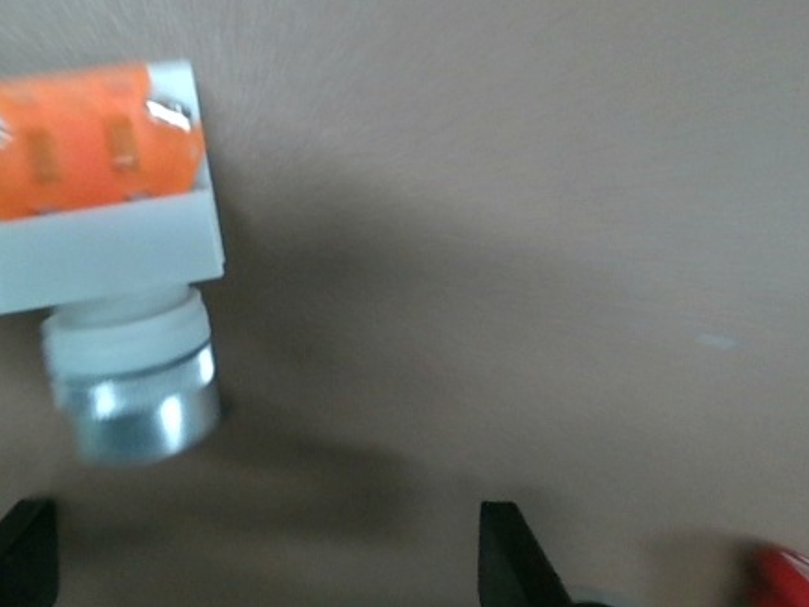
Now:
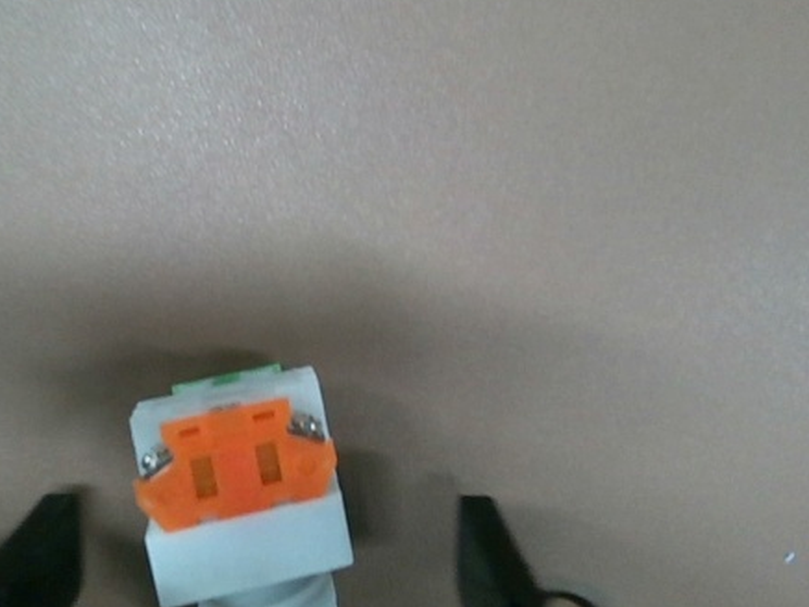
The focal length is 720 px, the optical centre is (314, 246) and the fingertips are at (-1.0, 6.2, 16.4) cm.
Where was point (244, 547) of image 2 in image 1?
[90, 242]
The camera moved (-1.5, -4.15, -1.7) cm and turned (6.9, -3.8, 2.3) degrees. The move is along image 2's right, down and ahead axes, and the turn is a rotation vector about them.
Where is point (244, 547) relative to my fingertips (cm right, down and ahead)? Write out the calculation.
Match in image 1: (90, 242)
Lens distortion: small
Without the rotation = (90, 242) rotated by (-6.9, 3.8, -2.3) degrees = (142, 336)
Parallax in y = 336 - 547 = -211 px
Pixels from centre = 336 - 246 = 90 px
Depth = (focal length × move down - pixels from centre × move ahead) / parallax = (720 × (-4.15) - 90 × (-1.7)) / (-211) = (-2988 - (-153)) / (-211) = -2835 / (-211) = 13.4 cm
Right of the camera = (x - centre x) × depth / focal length = (244 - 314) × 13.4 / 720 = -1.3 cm
Down from the camera = (y - centre y) × depth / focal length = (547 - 246) × 13.4 / 720 = 5.6 cm
Offset = (right, down, depth) - fingertips = (-1.3, 5.6, 13.4) - (-1.0, 6.2, 16.4) = (-0.3, -0.6, -3.0) cm
If I closed now, would that point be between the fingertips? maybe
